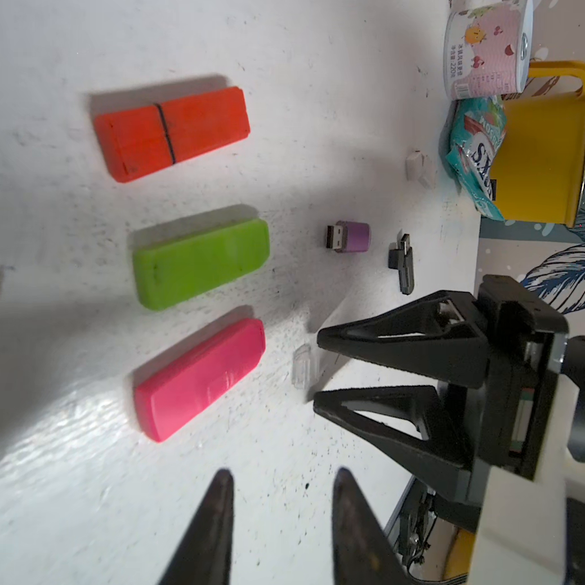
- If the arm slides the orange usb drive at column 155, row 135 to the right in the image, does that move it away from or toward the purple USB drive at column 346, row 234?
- toward
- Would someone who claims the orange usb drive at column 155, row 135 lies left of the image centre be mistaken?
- no
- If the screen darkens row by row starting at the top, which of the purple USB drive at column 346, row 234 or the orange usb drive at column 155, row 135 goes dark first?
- the orange usb drive
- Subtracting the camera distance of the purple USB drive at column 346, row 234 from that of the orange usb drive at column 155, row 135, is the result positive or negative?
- negative
